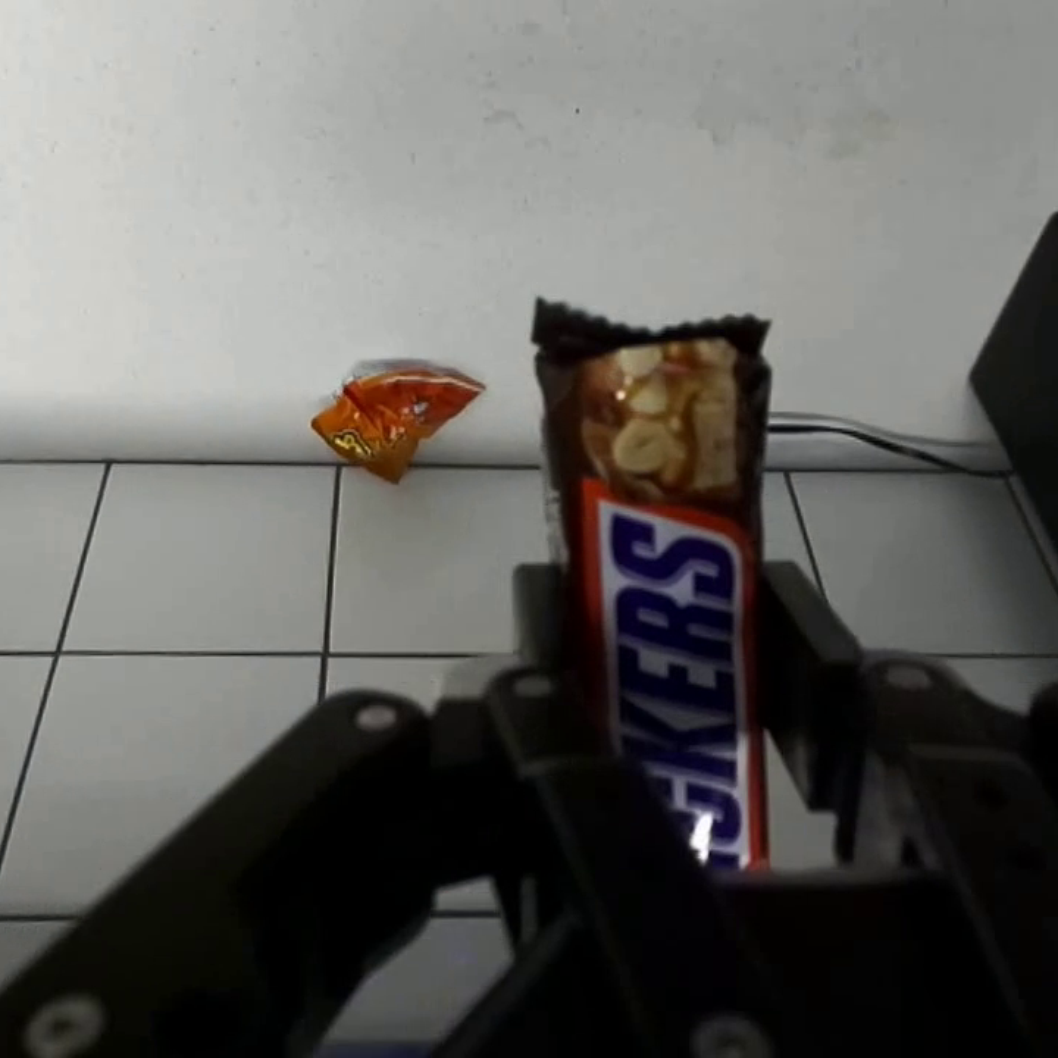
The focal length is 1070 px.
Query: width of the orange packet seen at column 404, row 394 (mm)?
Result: approx. 109 millimetres
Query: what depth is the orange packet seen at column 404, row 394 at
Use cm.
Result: approx. 85.9 centimetres
